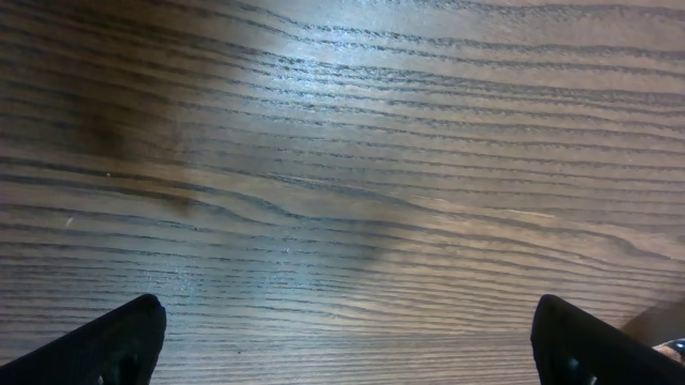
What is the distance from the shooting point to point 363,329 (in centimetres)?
16.5

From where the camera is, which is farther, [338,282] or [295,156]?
[338,282]

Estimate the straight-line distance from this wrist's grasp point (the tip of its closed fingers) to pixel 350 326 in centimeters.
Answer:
7.2

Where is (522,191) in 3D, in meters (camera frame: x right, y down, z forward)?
(0.082, -0.001, 0.159)

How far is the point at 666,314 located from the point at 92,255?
334 millimetres

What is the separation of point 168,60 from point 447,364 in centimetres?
19.6

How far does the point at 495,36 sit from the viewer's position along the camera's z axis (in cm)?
12.6

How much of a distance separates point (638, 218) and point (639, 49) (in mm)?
94

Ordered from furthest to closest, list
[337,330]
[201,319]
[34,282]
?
[337,330], [201,319], [34,282]

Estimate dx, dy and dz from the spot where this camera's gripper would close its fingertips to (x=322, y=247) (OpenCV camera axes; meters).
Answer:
(-0.007, -0.012, 0.045)

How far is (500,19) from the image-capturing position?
0.12 m

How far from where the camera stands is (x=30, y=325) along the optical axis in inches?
4.73

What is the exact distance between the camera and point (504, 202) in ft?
0.52

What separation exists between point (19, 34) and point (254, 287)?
10.5 centimetres

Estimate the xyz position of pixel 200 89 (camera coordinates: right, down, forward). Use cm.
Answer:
(-4.4, -3.2, 10.6)

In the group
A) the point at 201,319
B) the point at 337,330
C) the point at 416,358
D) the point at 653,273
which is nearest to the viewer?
the point at 201,319

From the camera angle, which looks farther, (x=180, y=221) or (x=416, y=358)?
(x=416, y=358)

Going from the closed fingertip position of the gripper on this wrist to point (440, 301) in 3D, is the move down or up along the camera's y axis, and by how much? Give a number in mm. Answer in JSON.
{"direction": "down", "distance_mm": 19}

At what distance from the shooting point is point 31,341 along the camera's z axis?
0.401 ft

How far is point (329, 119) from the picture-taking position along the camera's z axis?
0.12 meters

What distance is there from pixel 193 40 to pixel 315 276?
3.79 inches

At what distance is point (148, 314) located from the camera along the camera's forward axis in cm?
8.7

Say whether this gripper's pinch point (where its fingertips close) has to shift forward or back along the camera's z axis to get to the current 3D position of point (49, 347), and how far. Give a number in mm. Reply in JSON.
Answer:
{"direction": "back", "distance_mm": 31}

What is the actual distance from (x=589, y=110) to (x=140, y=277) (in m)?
0.20

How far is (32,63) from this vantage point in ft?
0.30

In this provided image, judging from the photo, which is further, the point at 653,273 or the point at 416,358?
the point at 653,273

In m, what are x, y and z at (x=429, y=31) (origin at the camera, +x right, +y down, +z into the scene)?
(0.030, -0.056, 0.119)
